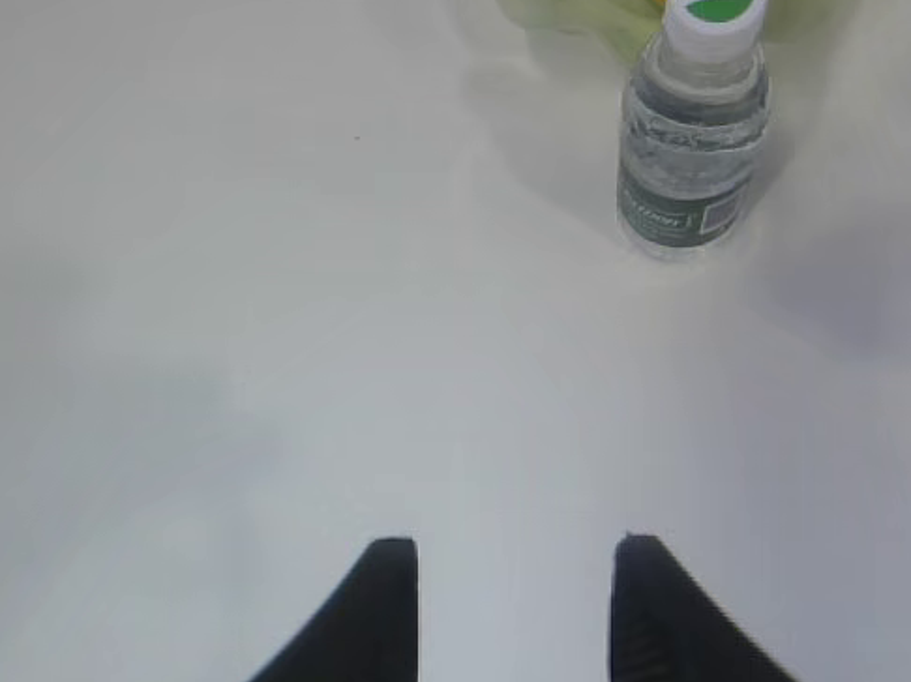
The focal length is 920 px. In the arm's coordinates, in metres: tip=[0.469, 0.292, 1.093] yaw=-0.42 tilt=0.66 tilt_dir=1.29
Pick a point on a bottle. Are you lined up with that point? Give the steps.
Bottle: at (696, 96)
Going straight down, the gripper lands at: (573, 624)
Gap right in the image: about 0.050 m
Gap up in the image: about 0.180 m
Image right, in the arm's axes = (cos(yaw), sin(yaw)) = (cos(-0.42), sin(-0.42)) = (0.913, -0.408)
Image up, in the arm's axes = (-sin(yaw), cos(yaw)) = (0.408, 0.913)
Move = gap right * image right + gap up * image up = 0.050 * (0.913, -0.408) + 0.180 * (0.408, 0.913) = (0.119, 0.144) m
Target = tip + move = (0.469, 0.292) + (0.119, 0.144) = (0.588, 0.436) m
Length of the move = sqrt(0.119^2 + 0.144^2) = 0.187 m
Lined up (within 0.02 m)? 0.187 >= 0.02, so no
